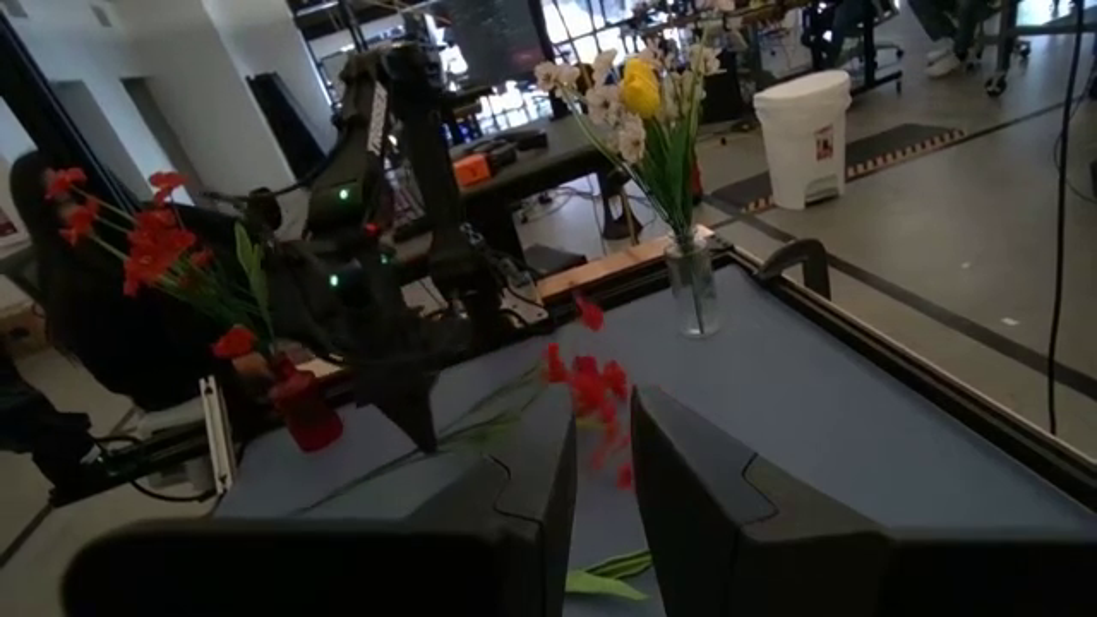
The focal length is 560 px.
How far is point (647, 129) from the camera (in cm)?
54.8
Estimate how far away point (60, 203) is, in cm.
59.6
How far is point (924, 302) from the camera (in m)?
2.047
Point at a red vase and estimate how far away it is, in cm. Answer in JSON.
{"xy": [314, 422], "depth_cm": 69.7}
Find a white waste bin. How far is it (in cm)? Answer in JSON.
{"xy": [801, 105], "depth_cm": 273.3}
